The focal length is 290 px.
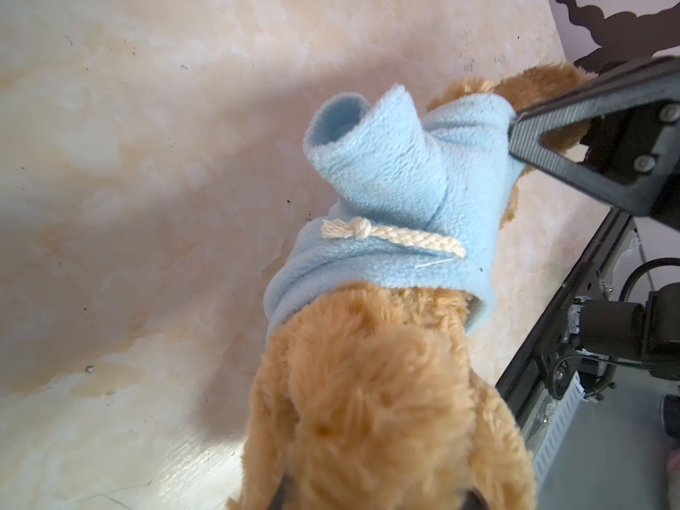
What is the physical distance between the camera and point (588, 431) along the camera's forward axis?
40.1 cm

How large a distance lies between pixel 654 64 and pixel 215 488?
0.307 m

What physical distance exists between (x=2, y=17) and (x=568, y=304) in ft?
1.809

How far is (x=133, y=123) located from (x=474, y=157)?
0.180 meters

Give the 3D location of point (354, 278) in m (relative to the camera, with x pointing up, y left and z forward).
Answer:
(-0.007, -0.005, 0.097)

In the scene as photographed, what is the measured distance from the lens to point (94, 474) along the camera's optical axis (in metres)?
0.141

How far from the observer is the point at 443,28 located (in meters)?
0.299

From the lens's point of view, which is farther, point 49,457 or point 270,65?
point 270,65

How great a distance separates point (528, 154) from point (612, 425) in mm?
507

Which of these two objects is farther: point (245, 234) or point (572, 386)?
point (572, 386)

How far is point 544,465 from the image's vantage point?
1.118 feet

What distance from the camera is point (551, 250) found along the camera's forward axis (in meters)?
0.390

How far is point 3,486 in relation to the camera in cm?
12.5

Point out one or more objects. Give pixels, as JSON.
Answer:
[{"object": "empty sleeve", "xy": [338, 128]}]

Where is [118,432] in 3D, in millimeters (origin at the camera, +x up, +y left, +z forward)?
(-85, 114, 146)

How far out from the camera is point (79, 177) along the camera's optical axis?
141 mm

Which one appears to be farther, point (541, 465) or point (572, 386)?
point (572, 386)

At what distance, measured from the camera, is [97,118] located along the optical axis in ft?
0.477
